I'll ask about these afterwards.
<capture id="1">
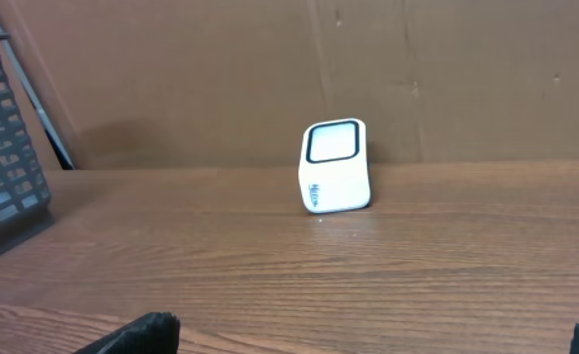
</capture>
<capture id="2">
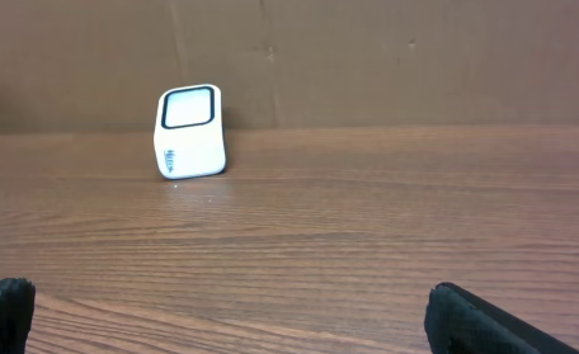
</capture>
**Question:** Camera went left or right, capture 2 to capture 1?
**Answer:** left

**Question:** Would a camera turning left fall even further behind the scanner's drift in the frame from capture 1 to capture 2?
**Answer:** no

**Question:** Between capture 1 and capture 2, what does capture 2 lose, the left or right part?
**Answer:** left

